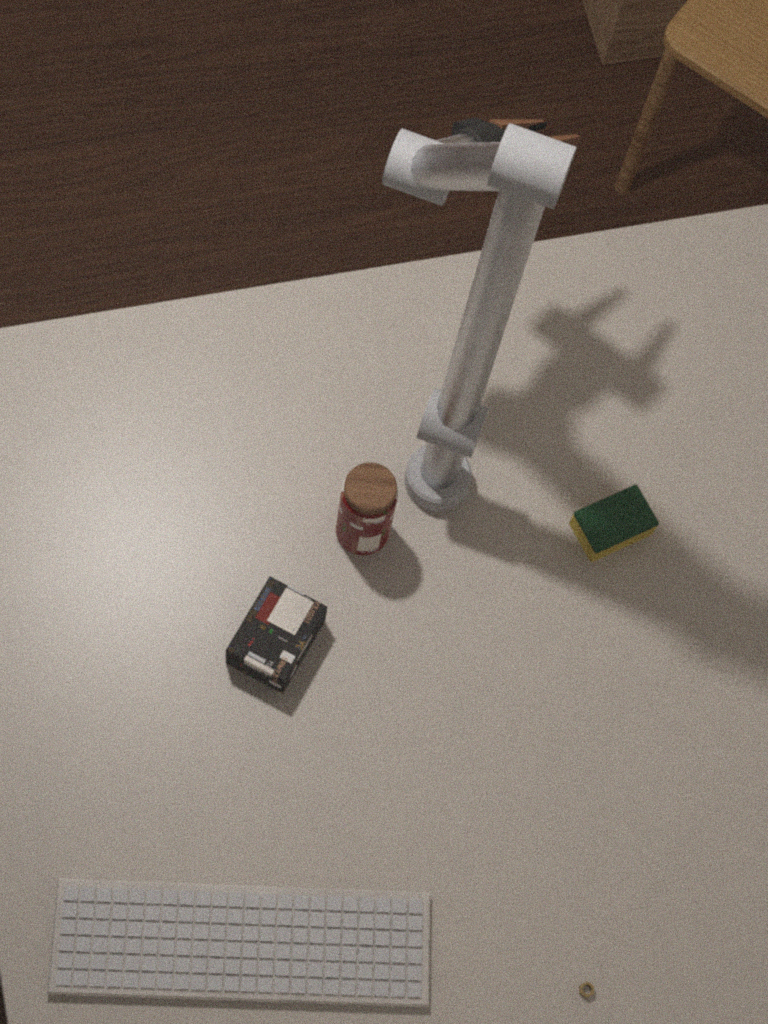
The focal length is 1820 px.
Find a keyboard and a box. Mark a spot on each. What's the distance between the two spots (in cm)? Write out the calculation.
Keyboard: pixel (240, 943), depth ≈ 209.3 cm
Box: pixel (276, 635), depth ≈ 219.0 cm
Offset across the image ≈ 34.9 cm
Depth offset = 219.0 − 209.3 = 9.7 cm
Straight-line distance = √(offset across the image² + depth offset²) = √(34.9² + 9.7²) = 36.2 cm
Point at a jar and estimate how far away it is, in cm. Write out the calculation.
Pixel: (366, 508)
Opposite edges: (339, 503), (393, 514)
Span in pixels = √((393 − 339)² + (514 − 503)²) = 55 px
True span ≈ 6.6 cm
Depth = focal length × true span / span in pixels = 1820 × 6.6 / 55 = 218.4 cm
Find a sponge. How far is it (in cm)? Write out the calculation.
Pixel: (613, 523)
Opposite edges: (578, 539), (649, 506)
Span in pixels = √((649 − 578)² + (539 − 506)²) = 78 px
True span ≈ 9.9 cm
Depth = focal length × true span / span in pixels = 1820 × 9.9 / 78 = 231.0 cm
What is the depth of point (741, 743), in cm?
224.7
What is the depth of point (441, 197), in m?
1.977
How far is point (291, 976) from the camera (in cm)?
208.7
